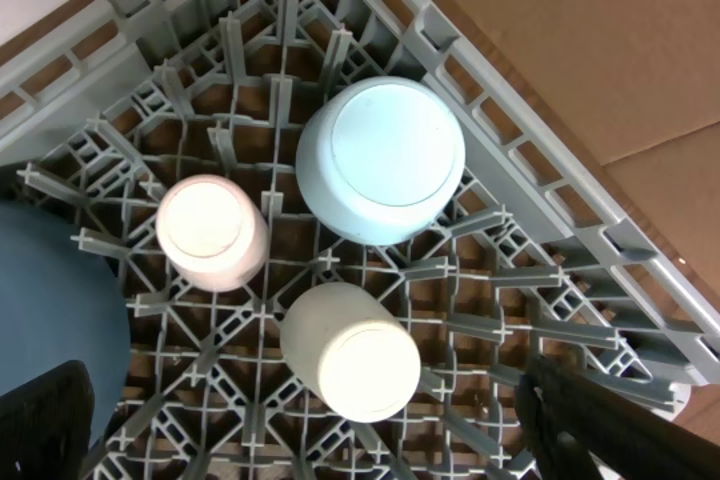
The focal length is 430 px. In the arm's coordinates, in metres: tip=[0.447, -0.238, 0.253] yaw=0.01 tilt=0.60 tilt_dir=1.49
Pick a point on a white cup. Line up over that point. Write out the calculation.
White cup: at (347, 346)
Spot straight below the gripper: (278, 337)
Error right in the image ~ 0.035 m
Error up in the image ~ 0.001 m
Image right, in the arm's axes = (cos(yaw), sin(yaw)) = (cos(0.01), sin(0.01)) = (1.000, 0.010)
Image up, in the arm's axes = (-sin(yaw), cos(yaw)) = (-0.010, 1.000)
Move = error right * image right + error up * image up = 0.035 * (1.000, 0.010) + 0.001 * (-0.010, 1.000) = (0.035, 0.001) m
Goal = tip + move = (0.447, -0.238) + (0.035, 0.001) = (0.482, -0.237) m
Distance to move = sqrt(0.035**2 + 0.001**2) = 0.035 m
Lined up to begin with (within 0.02 m)? 0.035 >= 0.02, so no
